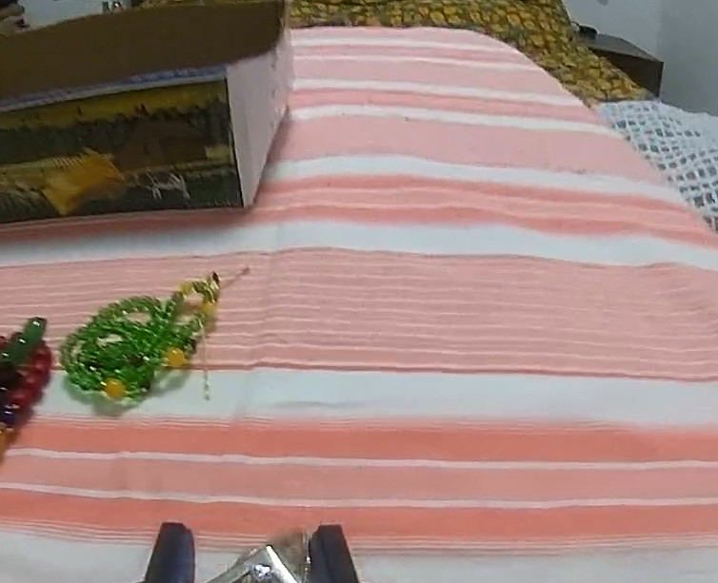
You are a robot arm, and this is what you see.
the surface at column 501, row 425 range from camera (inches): 7.5
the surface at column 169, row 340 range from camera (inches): 8.3
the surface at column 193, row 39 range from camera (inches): 15.9
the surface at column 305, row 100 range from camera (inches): 17.4
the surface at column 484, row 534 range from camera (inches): 6.2
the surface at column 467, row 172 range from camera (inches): 13.4
